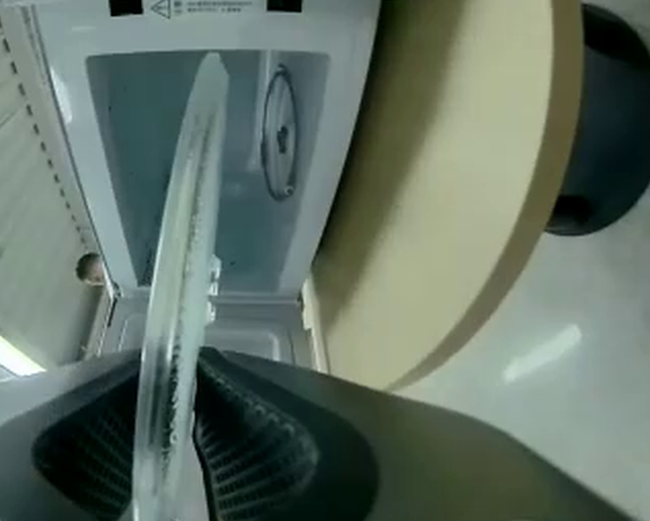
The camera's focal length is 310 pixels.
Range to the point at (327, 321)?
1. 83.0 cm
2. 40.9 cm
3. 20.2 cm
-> 2
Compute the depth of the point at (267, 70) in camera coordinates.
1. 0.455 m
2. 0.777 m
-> 1
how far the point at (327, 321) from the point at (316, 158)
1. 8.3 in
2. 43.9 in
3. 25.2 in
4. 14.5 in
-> 1
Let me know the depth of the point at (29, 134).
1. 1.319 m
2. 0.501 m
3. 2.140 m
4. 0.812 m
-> 3
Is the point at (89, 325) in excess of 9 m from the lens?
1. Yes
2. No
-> 2
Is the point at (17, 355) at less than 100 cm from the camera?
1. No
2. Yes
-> 1
